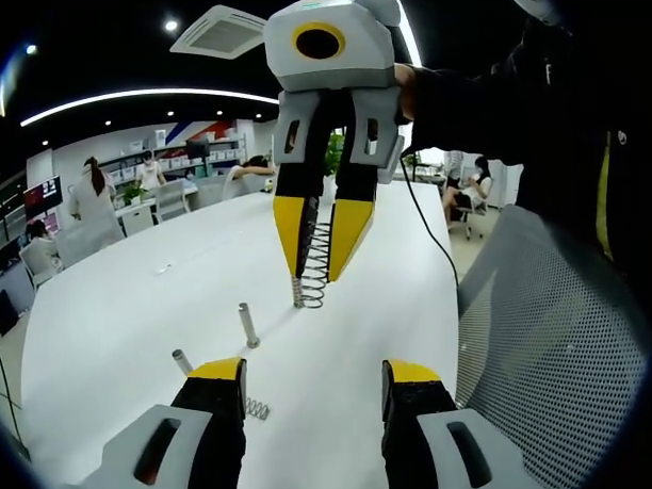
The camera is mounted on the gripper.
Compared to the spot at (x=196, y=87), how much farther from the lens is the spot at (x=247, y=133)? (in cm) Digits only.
313.5
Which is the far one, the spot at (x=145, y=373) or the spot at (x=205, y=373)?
spot at (x=145, y=373)
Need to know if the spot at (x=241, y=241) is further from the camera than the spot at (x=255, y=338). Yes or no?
yes
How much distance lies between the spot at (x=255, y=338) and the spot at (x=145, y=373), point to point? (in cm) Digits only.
15.5
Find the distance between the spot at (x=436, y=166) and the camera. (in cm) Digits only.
295.9
